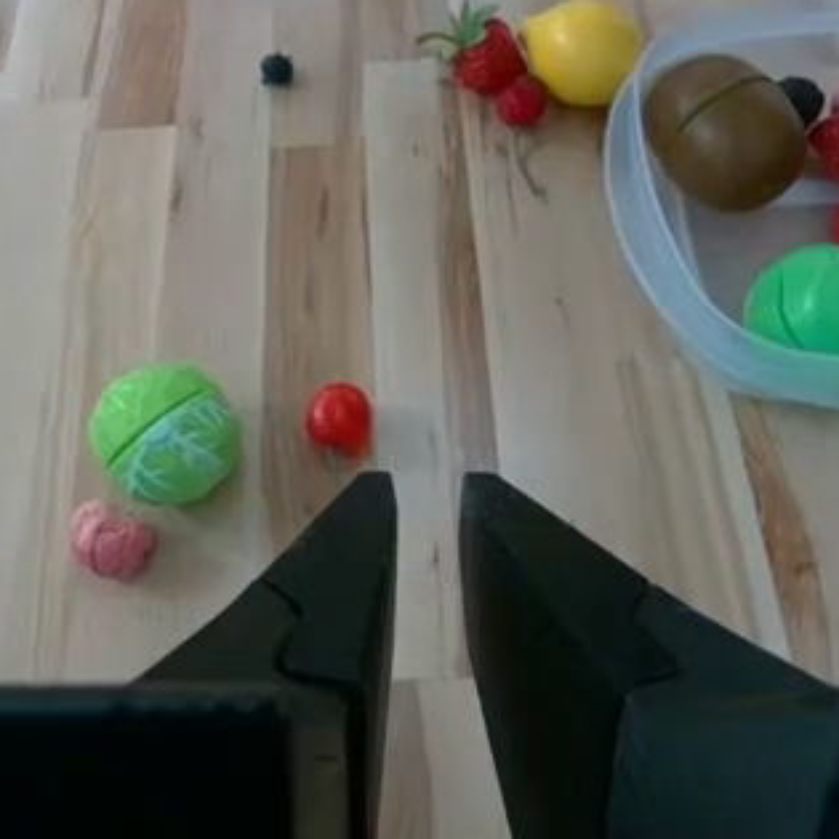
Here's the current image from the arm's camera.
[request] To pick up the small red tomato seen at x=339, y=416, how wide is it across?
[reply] 0.9 inches
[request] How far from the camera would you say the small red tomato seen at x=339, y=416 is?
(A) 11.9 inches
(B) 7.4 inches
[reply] A
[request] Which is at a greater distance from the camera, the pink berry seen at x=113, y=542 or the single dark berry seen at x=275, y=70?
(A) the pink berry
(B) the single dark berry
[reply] B
